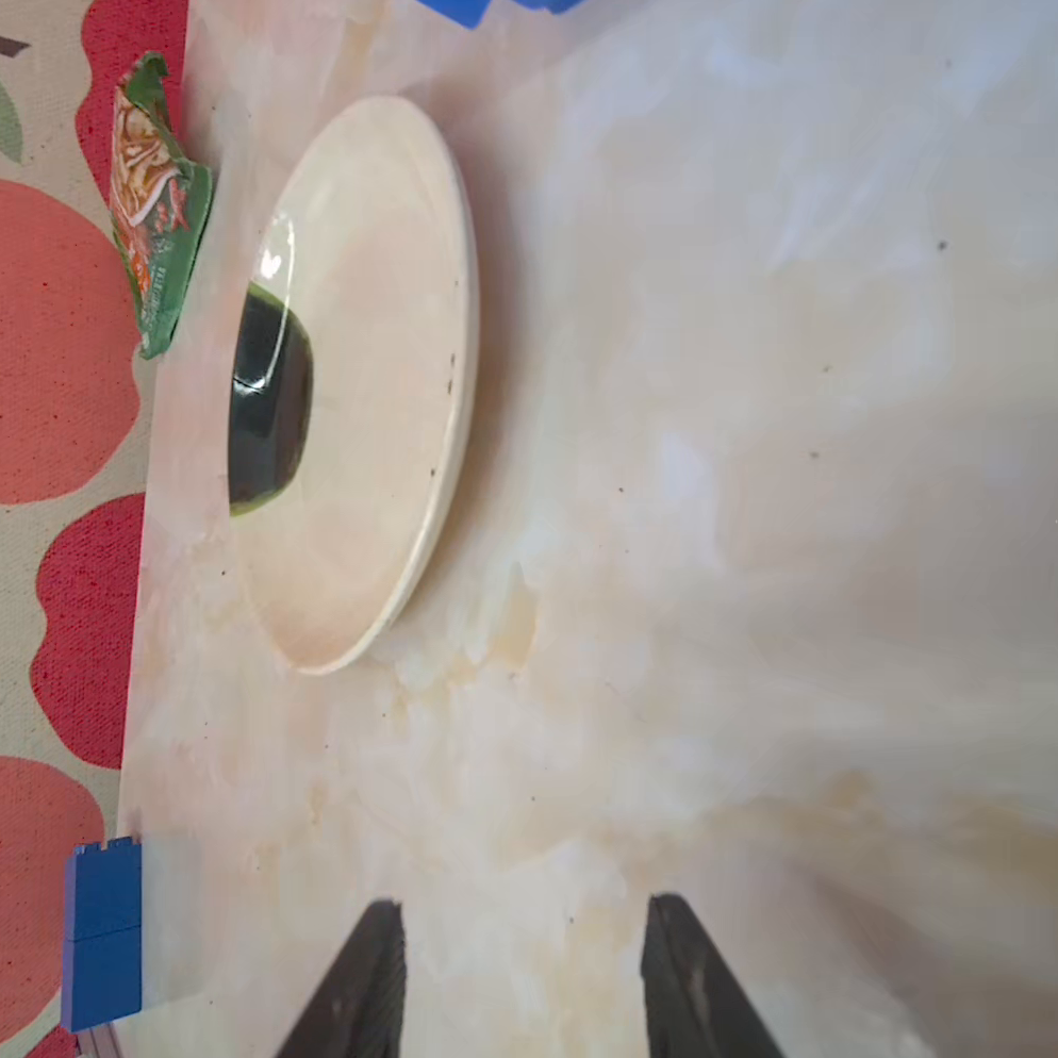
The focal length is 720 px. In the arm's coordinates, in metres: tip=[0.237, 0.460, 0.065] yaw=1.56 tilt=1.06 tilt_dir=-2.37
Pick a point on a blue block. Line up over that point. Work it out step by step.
Blue block: at (113, 948)
Going straight down, the gripper lands at: (696, 885)
Offset right in the picture ≈ -0.367 m
Offset up in the picture ≈ -0.093 m
Picture right, in the arm's axes = (cos(yaw), sin(yaw)) = (cos(1.56), sin(1.56)) = (0.011, 1.000)
Picture up, in the arm's axes = (-sin(yaw), cos(yaw)) = (-1.000, 0.011)
Move = offset right × picture right + offset up × picture up = -0.367 × (0.011, 1.000) + (-0.093) × (-1.000, 0.011) = (0.089, -0.368) m
Goal = tip + move = (0.237, 0.460) + (0.089, -0.368) = (0.326, 0.092) m
Length of the move = √(0.089² + (-0.368)²) = 0.379 m
Lined up before the move (within 0.02 m)? 0.379 ≥ 0.02, so no
